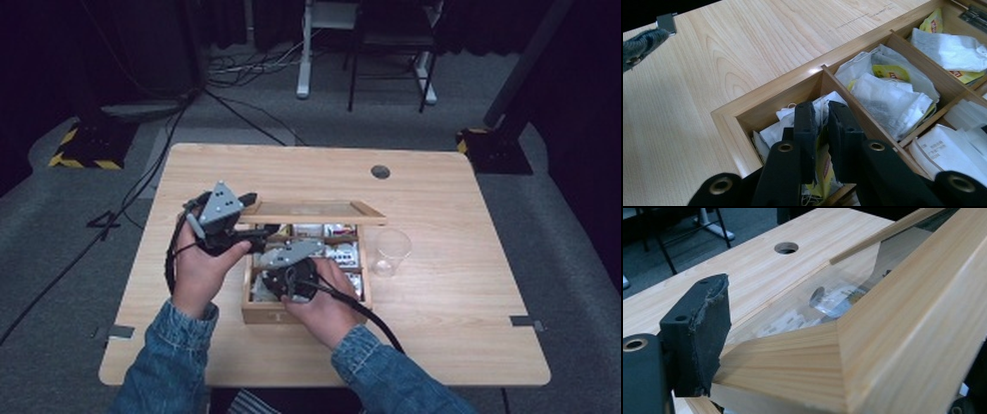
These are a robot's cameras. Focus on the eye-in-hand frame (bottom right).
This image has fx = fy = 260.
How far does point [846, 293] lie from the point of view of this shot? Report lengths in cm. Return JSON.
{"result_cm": 30.8}
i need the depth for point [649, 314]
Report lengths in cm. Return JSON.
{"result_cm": 37.9}
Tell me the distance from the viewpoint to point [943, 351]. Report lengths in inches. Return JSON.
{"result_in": 2.6}
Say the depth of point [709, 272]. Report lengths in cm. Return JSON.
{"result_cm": 45.9}
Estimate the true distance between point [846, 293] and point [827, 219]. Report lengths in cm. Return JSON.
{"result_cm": 36.9}
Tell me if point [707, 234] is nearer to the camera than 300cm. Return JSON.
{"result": true}
